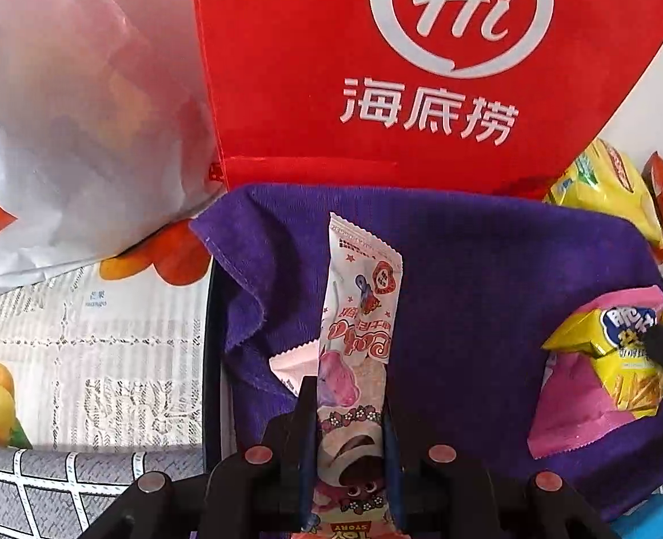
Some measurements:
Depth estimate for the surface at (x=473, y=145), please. It's 17.9 cm away.
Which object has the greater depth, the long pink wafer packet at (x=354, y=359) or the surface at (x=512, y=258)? the surface at (x=512, y=258)
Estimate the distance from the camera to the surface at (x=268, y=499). I'd say 6.4 cm.
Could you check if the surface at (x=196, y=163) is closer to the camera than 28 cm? yes
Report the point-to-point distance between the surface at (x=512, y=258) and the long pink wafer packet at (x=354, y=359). My estimate is 16.8 cm.
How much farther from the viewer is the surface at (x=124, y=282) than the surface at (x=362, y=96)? 3.7 cm behind.
